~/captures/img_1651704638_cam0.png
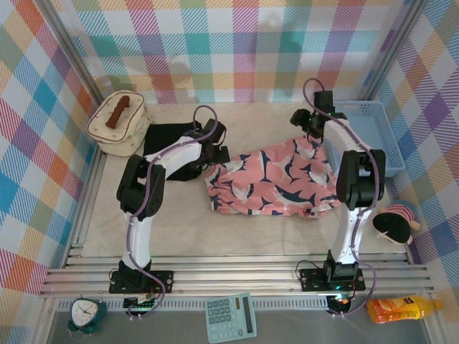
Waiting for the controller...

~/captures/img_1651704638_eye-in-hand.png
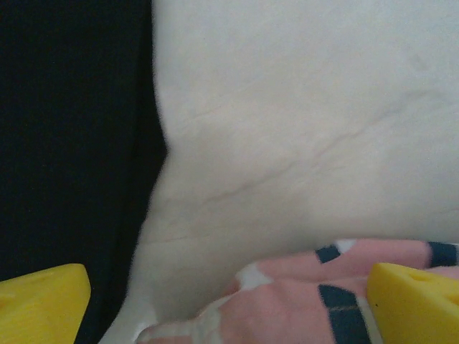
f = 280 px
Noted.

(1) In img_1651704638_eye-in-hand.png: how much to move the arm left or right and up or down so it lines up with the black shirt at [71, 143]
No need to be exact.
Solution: 67 mm to the left, then 31 mm up
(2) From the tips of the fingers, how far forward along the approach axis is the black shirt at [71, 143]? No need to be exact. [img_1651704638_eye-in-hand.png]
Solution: 46 mm
